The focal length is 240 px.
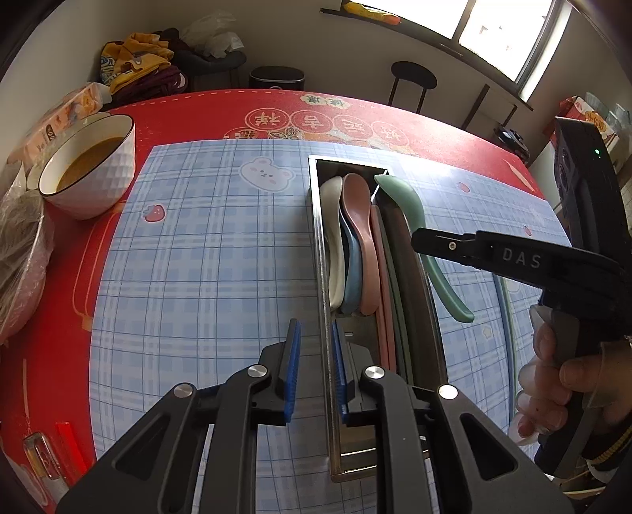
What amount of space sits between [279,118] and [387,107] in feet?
0.880

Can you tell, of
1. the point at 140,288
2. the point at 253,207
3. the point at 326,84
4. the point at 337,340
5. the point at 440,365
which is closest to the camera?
the point at 337,340

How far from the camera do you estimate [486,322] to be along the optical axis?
8.87 inches

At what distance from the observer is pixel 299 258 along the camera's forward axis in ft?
0.734

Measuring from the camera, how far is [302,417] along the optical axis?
15.7 cm

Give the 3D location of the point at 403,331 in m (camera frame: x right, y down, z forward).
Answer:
(0.080, 0.061, 0.201)

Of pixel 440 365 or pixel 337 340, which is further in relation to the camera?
pixel 440 365

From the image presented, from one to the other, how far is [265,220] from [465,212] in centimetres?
29.0

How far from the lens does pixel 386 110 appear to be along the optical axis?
0.439m

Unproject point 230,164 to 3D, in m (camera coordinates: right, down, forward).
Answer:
(-0.102, -0.121, 0.270)

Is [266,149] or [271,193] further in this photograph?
[266,149]

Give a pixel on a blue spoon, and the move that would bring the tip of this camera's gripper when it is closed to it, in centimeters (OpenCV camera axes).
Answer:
(352, 277), offset (3.2, -2.3, 7.2)

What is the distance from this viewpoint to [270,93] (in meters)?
0.391

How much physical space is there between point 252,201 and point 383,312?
171mm

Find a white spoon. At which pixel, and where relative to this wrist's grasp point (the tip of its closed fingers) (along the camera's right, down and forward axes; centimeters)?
(334, 245), offset (1.8, -5.0, 8.7)

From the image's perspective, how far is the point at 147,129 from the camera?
0.948ft

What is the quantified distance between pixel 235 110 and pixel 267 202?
0.759ft

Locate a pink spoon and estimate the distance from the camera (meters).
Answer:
(362, 222), 0.235 meters

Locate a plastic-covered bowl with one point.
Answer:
(20, 261)

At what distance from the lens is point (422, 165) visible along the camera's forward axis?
0.348m

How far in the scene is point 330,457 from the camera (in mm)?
114

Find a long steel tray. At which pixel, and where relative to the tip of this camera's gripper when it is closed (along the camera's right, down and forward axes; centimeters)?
[316, 222], offset (0.2, -6.8, 6.6)
